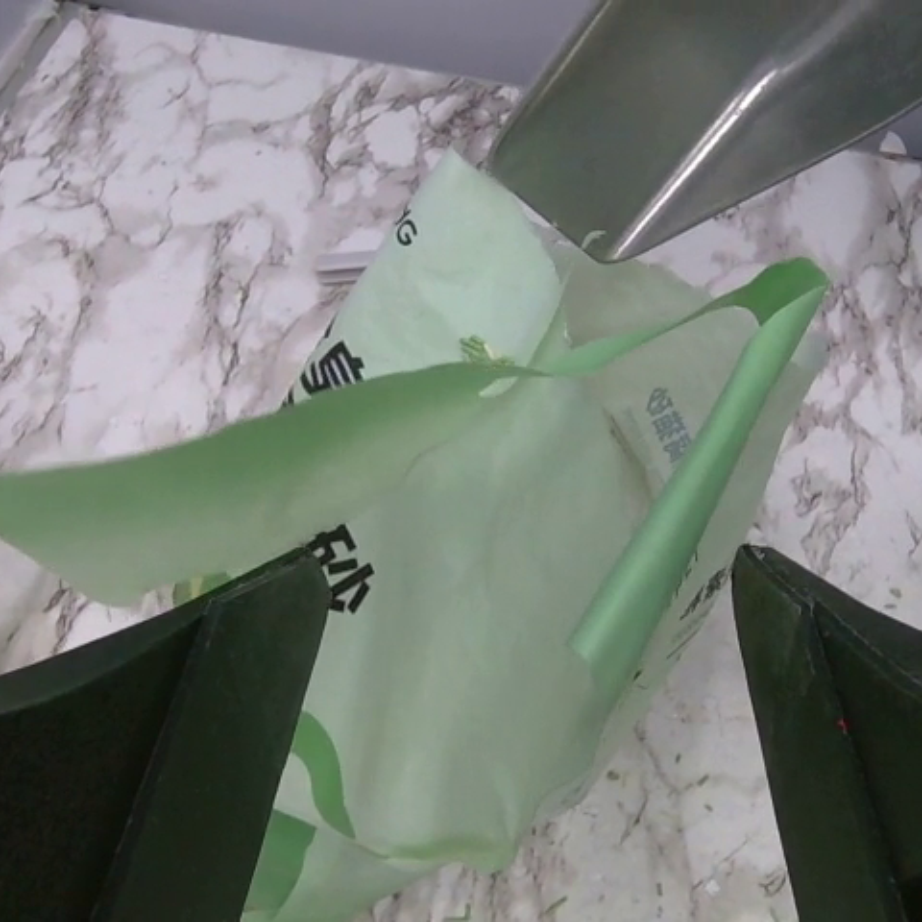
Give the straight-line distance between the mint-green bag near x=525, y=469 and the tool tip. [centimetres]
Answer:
4.1 centimeters
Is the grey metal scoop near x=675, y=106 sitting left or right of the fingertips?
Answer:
Right
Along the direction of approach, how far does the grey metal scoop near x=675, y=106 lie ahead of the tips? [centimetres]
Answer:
12.1 centimeters
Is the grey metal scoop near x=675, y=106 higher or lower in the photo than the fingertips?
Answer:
Higher
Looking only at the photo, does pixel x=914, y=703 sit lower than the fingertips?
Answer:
Yes
